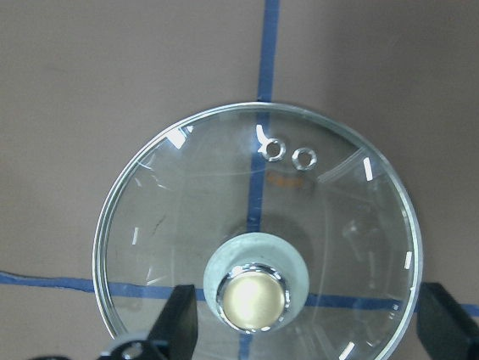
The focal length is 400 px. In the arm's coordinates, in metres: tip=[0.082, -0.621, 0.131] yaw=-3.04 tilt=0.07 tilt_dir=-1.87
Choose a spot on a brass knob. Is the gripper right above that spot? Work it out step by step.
Brass knob: pixel (253, 297)
Spot straight below the gripper: (293, 231)
Error right in the picture ~ -0.025 m
Error up in the picture ~ -0.023 m
Picture right, in the arm's axes = (cos(yaw), sin(yaw)) = (cos(-3.04), sin(-3.04)) = (-0.995, -0.101)
Picture up, in the arm's axes = (-sin(yaw), cos(yaw)) = (0.101, -0.995)
Move = error right * picture right + error up * picture up = -0.025 * (-0.995, -0.101) + (-0.023) * (0.101, -0.995) = (0.023, 0.025) m
New position = tip + move = (0.082, -0.621) + (0.023, 0.025) = (0.105, -0.596) m
Length of the move = sqrt(0.023**2 + 0.025**2) = 0.034 m
Lined up (within 0.02 m)? 0.034 >= 0.02, so no
